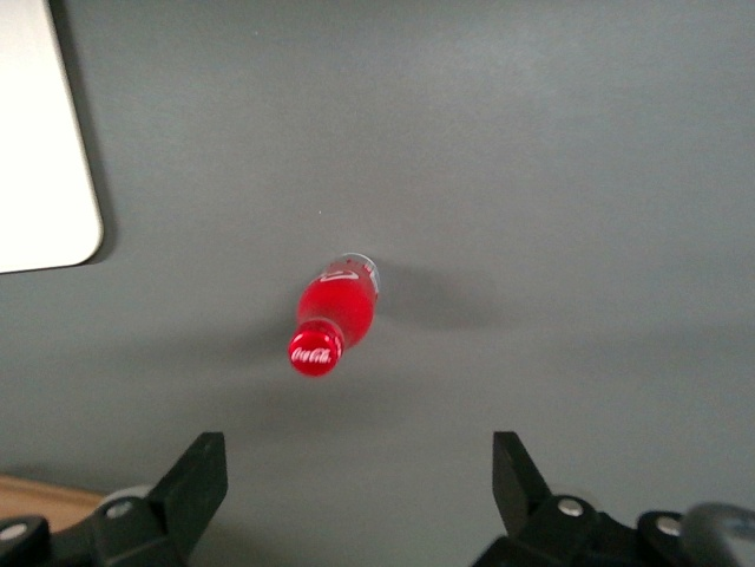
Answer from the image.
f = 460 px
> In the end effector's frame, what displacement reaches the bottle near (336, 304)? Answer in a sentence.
Head 1.7 cm left, 2.9 cm up and 10.7 cm forward.
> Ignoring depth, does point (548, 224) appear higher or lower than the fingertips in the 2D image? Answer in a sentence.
Point (548, 224) is higher in the 2D image.
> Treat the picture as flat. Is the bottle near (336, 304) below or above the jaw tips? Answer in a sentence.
The bottle near (336, 304) appears above the jaw tips in the picture.
